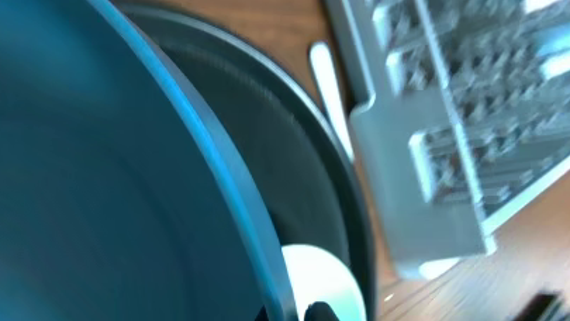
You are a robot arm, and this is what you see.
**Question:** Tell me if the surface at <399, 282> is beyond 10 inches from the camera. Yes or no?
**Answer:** yes

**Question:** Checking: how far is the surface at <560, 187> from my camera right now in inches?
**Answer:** 27.7 inches

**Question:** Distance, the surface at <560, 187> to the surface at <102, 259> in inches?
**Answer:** 29.8 inches

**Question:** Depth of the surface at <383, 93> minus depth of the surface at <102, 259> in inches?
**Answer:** 10.7 inches

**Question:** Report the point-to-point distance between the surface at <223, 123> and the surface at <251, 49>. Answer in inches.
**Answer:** 2.4 inches

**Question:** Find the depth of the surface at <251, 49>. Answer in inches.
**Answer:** 13.7 inches

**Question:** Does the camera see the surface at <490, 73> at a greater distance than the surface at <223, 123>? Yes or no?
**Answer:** yes

